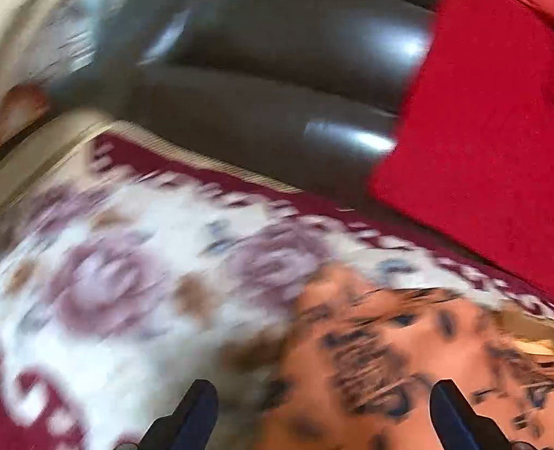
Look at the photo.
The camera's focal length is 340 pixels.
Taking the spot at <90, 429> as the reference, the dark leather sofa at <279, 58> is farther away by 14.1 in.
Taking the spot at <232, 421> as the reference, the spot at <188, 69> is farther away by 14.1 in.
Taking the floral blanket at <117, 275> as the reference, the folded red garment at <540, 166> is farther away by 5.2 in.
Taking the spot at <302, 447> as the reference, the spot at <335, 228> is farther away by 9.3 in.
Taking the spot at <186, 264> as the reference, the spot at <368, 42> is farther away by 6.9 in.
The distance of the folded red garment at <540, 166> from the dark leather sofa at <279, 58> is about 18.7 in.
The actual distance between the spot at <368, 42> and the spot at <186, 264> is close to 18.1 in.
